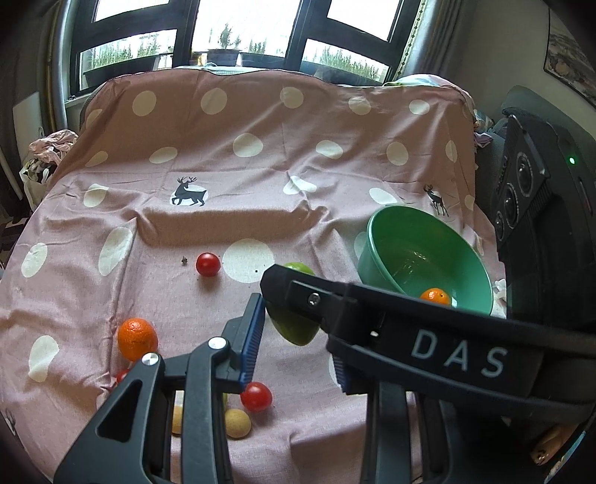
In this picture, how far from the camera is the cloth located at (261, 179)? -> ~41.4 centimetres
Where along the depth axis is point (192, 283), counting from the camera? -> ~24.4 centimetres
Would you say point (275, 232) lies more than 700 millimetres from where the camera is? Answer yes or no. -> No
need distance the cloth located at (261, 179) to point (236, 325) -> ~36.1 centimetres
